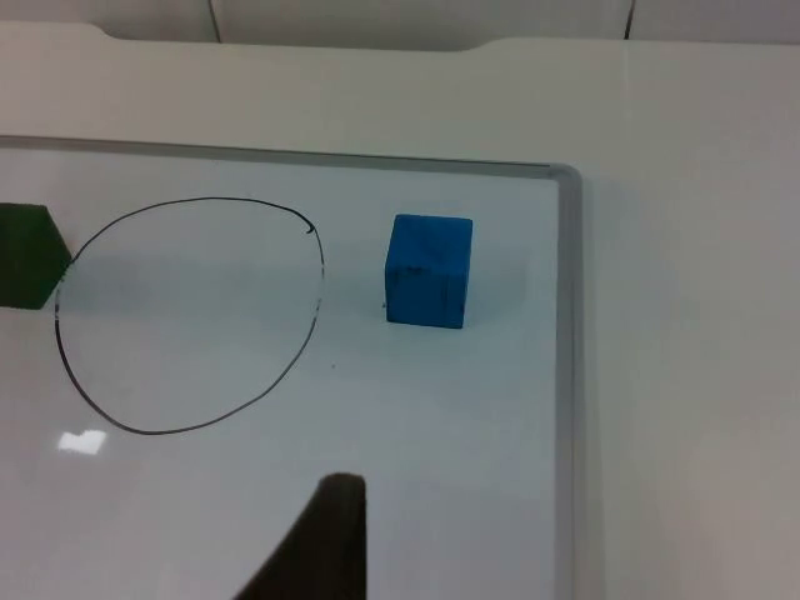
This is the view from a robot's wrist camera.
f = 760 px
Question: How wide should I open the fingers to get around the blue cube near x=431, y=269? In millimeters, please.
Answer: 49 millimeters

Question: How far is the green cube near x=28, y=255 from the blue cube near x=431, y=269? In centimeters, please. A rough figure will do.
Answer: 26 centimeters

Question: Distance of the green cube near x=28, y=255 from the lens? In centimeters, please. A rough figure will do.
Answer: 48 centimeters

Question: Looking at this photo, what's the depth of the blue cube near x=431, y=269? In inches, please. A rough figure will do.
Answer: 17 inches

